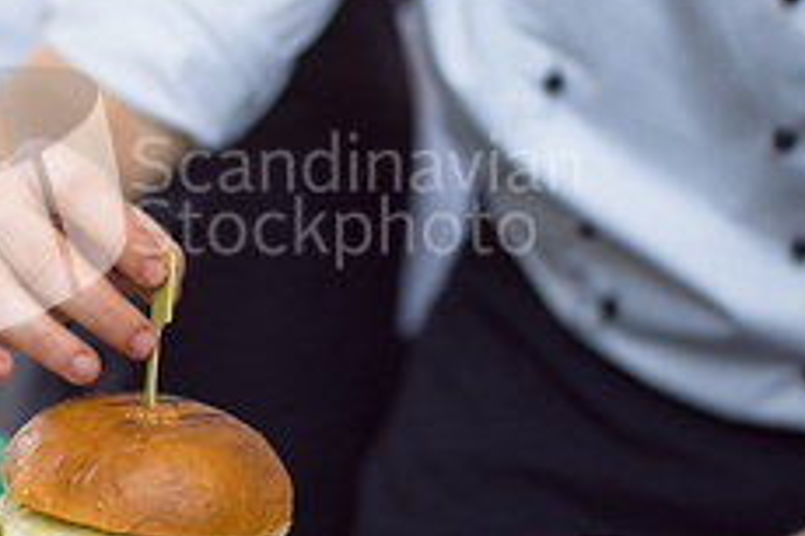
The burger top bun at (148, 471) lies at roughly 1016 mm from the camera.
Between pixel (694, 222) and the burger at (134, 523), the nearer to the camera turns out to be the burger at (134, 523).
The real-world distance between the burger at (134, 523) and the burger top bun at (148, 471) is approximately 22 mm.
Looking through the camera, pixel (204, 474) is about 1020 mm away.
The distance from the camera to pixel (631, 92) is 1330 mm.
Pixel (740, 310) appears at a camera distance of 1314 mm.
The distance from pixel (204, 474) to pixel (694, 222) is 409 mm.
